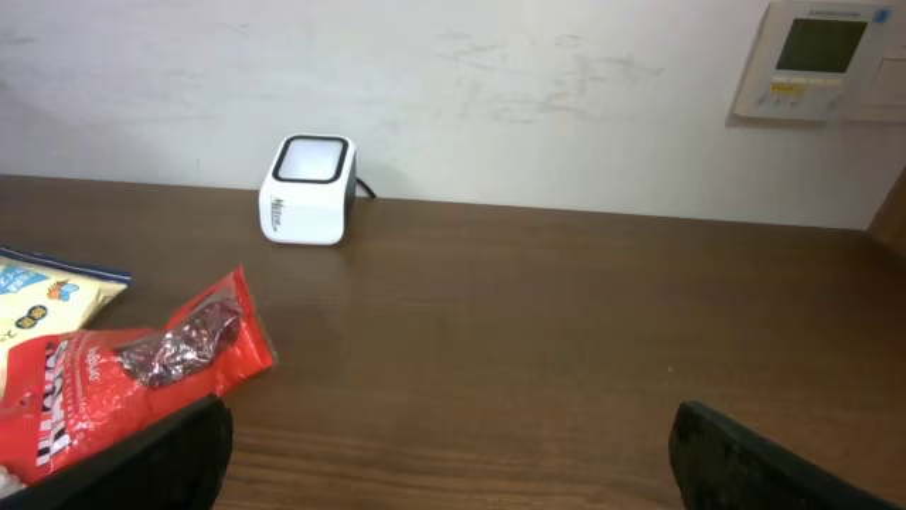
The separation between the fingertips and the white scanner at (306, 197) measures 0.419 m.
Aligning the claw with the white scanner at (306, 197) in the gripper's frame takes 0.150 m left and 0.074 m down.
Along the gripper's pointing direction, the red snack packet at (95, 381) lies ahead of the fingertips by 0.141 m.
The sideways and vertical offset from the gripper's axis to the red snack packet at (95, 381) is 0.211 m left and 0.111 m down.
